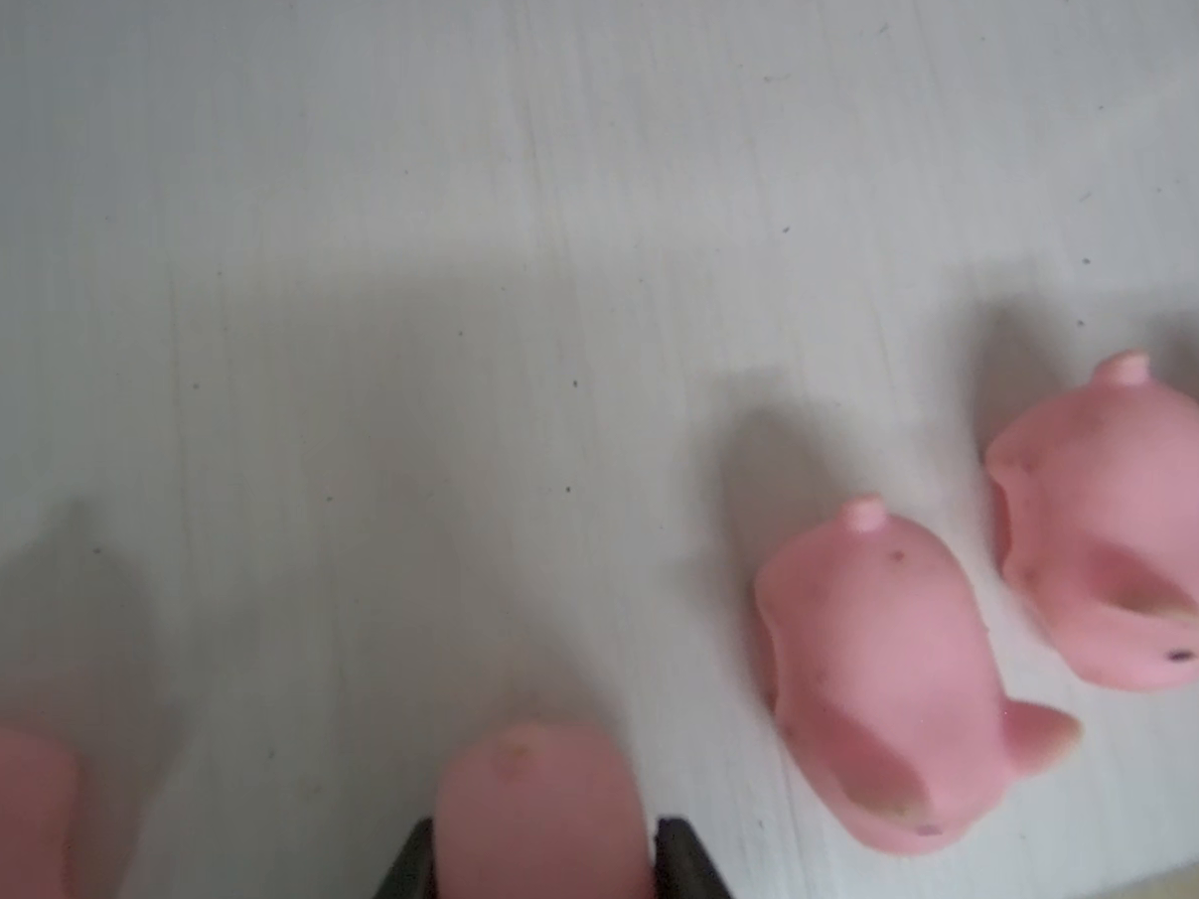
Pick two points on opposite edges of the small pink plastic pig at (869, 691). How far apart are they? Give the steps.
True size ≈ 3.3 cm
Edge pixels: (791, 751), (978, 610)
Size in the image = √((978 − 791)² + (751 − 610)²) = 234 px
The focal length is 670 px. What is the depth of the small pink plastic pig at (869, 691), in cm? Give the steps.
Depth = focal length × true size ÷ size in the image = 670 × 3.3 ÷ 234 = 9.4 cm
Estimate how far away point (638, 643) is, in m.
0.110
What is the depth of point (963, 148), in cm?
13.2
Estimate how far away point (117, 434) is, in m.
0.105
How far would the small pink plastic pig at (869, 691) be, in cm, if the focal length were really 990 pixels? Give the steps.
Depth = focal length × true size ÷ size in the image = 990 × 3.3 ÷ 234 = 14.0 cm
